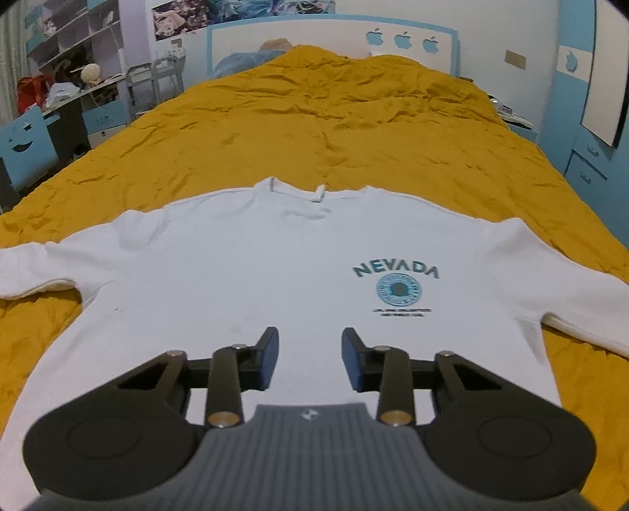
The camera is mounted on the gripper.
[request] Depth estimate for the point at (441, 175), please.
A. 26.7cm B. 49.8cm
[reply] B. 49.8cm
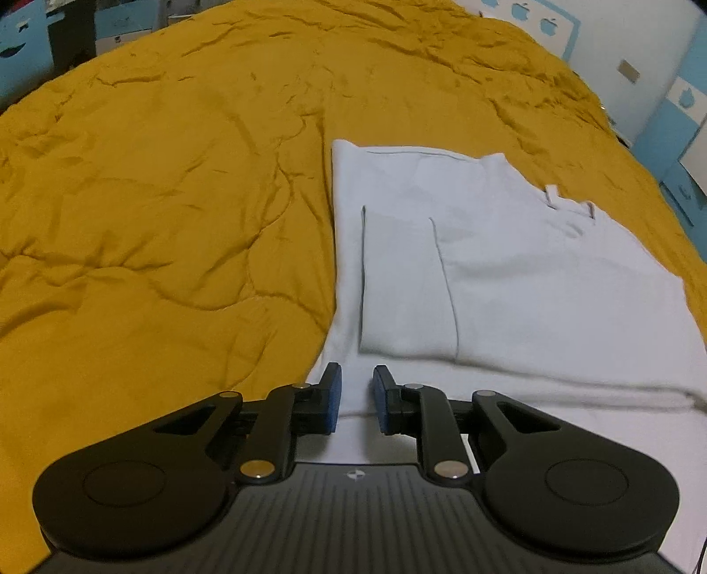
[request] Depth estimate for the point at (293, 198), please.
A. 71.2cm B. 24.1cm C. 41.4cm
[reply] B. 24.1cm
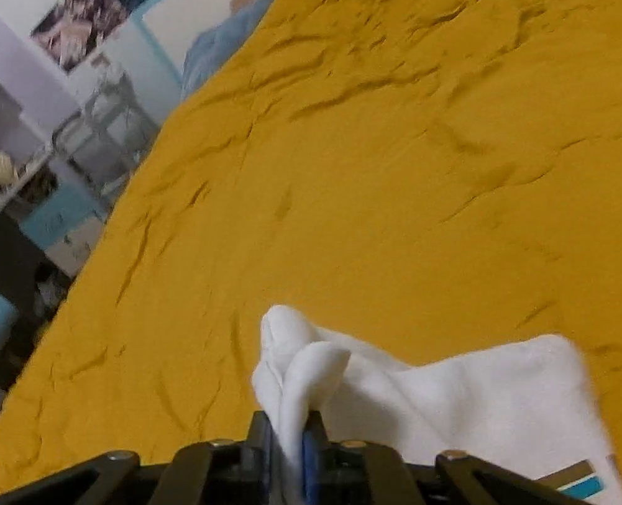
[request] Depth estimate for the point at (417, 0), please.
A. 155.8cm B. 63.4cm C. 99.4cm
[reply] C. 99.4cm
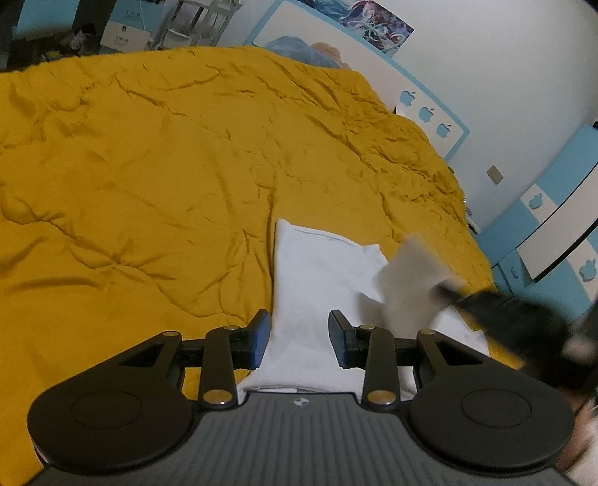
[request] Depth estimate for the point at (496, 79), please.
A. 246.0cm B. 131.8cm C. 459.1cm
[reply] B. 131.8cm
